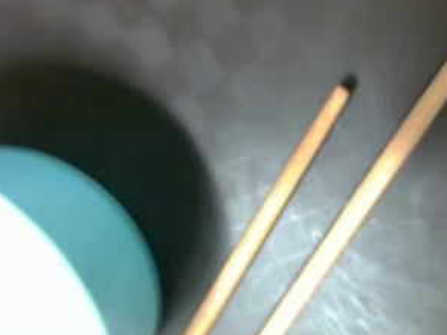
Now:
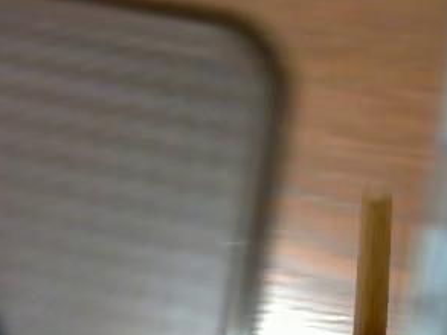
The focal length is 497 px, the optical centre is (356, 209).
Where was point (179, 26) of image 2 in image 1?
out of view
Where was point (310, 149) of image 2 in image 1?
out of view
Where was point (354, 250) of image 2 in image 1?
out of view
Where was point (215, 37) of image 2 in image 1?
out of view
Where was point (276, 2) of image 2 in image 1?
out of view
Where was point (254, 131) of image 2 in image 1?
out of view
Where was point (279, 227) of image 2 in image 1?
out of view
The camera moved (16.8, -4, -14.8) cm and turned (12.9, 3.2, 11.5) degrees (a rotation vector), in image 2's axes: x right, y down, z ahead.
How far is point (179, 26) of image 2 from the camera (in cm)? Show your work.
Same point in image 1: out of view, so can't triangulate
Depth ≈ 27.3 cm
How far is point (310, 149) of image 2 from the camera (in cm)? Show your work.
Same point in image 1: out of view, so can't triangulate
Depth ≈ 28.1 cm
